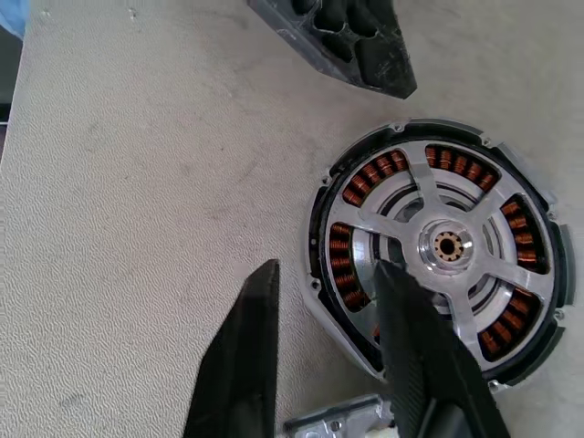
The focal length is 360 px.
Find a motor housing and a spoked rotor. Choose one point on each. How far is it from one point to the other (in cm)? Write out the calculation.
Motor housing: pixel (321, 220), depth: about 12.1 cm
Spoked rotor: pixel (447, 245), depth: about 11.4 cm
Offset in the image plane: about 4.0 cm
Depth offset = 12.1 - 11.4 = 0.7 cm
Straight-line distance = sqrt(offset in the image plane^2 + depth offset^2) = sqrt(4.0^2 + 0.7^2) = 4.1 cm
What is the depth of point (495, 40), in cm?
17.3
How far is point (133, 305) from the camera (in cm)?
12.8
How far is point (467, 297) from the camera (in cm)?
10.9
